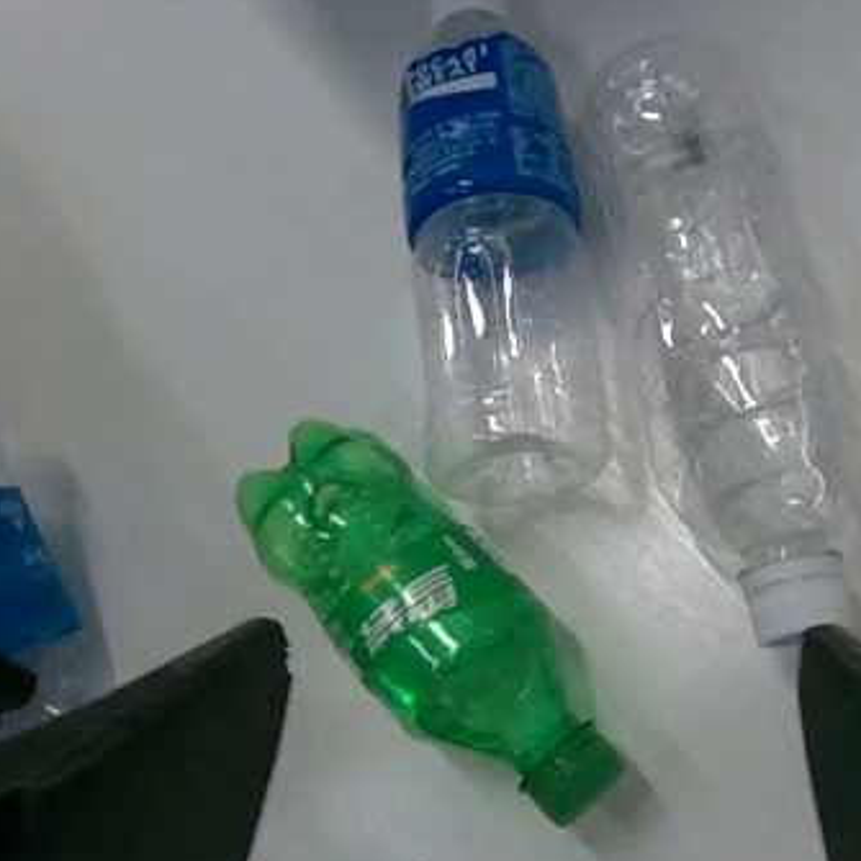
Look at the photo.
### is the green plastic bottle left of the jaws
Reply YES or NO.
YES

### is the blue label @ 484,132 left of the jaws
Reply YES or NO.
YES

### Range to the blue label @ 484,132? Use a full sentence.
The blue label @ 484,132 sits 35.3 cm from the camera.

### Along the approach axis only, how far from the fingertips to the green plastic bottle? Use a full sentence.
The fingertips would come level with the green plastic bottle after a forward move of 9.2 cm.

